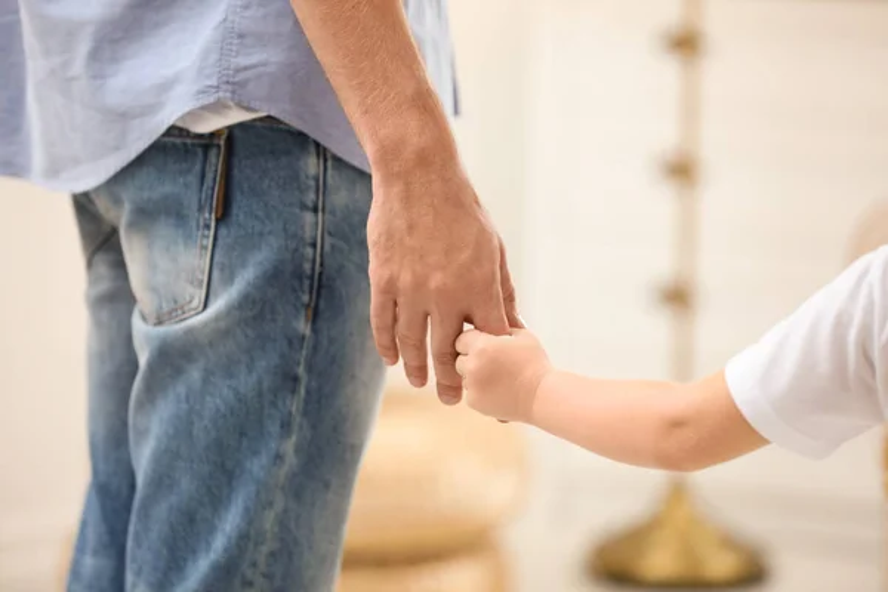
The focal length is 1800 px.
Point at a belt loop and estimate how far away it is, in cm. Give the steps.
Location: (221, 173)
Edges: (219, 219), (225, 128)
Apparent size = √((225 − 219)² + (219 − 128)²) = 91 px
Actual size ≈ 7.0 cm
Distance = focal length × actual size / apparent size = 1800 × 7.0 / 91 = 138.5 cm
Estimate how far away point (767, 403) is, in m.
1.38
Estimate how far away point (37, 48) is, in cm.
142.9
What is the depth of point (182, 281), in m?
1.38
